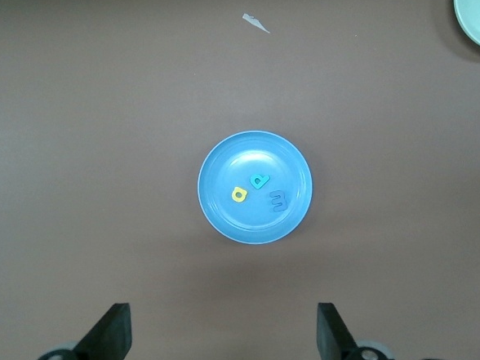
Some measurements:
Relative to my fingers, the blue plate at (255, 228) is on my right.
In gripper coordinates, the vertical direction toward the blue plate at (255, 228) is down.
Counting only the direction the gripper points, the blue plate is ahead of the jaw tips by 40.1 centimeters.
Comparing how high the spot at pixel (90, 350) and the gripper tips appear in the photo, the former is lower.
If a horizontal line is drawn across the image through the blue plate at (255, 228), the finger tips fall below it.
